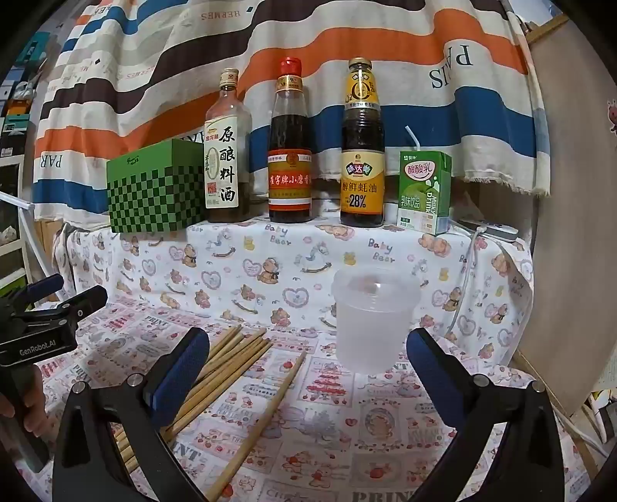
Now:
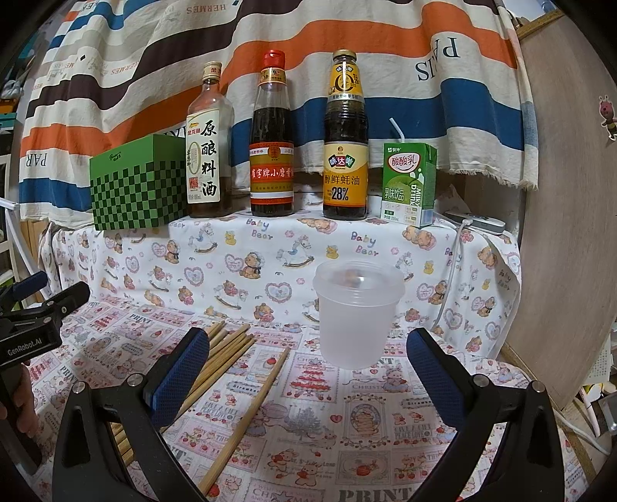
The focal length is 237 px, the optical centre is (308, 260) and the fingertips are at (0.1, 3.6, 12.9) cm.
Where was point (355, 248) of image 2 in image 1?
[372, 254]
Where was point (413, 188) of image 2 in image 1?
[429, 195]
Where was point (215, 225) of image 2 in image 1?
[234, 230]
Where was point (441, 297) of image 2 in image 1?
[455, 304]
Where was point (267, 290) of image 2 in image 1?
[285, 295]
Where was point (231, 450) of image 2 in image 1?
[246, 452]
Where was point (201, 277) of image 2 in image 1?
[218, 281]
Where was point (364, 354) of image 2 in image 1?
[378, 359]
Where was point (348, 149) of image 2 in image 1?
[365, 157]
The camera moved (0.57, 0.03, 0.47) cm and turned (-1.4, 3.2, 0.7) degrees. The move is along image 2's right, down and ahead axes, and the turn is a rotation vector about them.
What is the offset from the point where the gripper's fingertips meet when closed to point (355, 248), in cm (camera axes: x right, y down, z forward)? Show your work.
In image 1: (372, 254)
Lens distortion: small
Without the rotation = (372, 254) rotated by (1.4, -3.2, -0.7) degrees = (358, 248)
Parallax in x = 358 - 355 = 3 px, too small to triangulate
Estimated depth ≈ 28.7 cm
Right of the camera = (x - centre x) · depth / focal length = (355 - 308) · 28.7 / 237 = 5.7 cm
Down from the camera = (y - centre y) · depth / focal length = (248 - 260) · 28.7 / 237 = -1.5 cm
From the fingertips = (right, down, depth) - fingertips = (5.7, -1.5, 28.7) - (0.1, 3.6, 12.9) = (5.6, -5.1, 15.8) cm
Between the fingers? no
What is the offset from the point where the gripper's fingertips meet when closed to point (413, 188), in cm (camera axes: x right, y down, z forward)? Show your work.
In image 1: (429, 195)
Lens distortion: too large to triangulate
Estimated depth ≈ 26.8 cm
Right of the camera ≈ 13.2 cm
Down from the camera ≈ -9.1 cm
From the fingertips = (right, down, depth) - fingertips = (13.2, -9.1, 26.8) - (0.1, 3.6, 12.9) = (13.1, -12.7, 13.9) cm
Between the fingers? no
